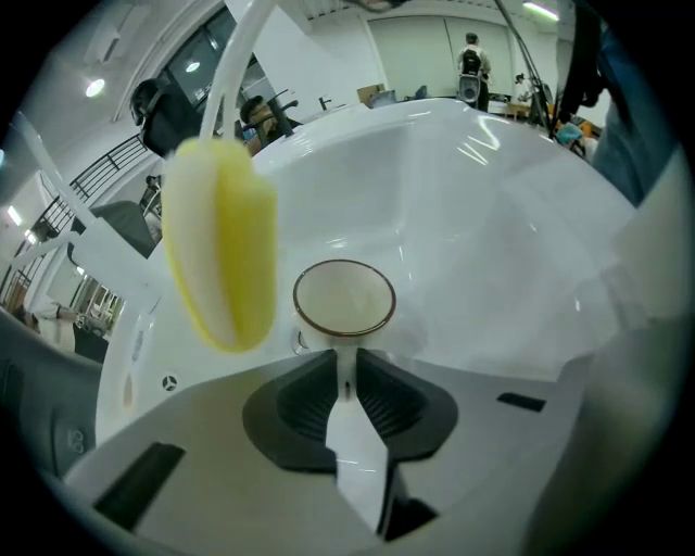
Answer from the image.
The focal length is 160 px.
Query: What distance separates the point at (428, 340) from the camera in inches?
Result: Approximately 6.9 in.
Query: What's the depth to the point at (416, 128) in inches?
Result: I'd say 6.1 in.
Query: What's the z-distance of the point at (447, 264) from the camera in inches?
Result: The camera is 7.2 in from the point at (447, 264).
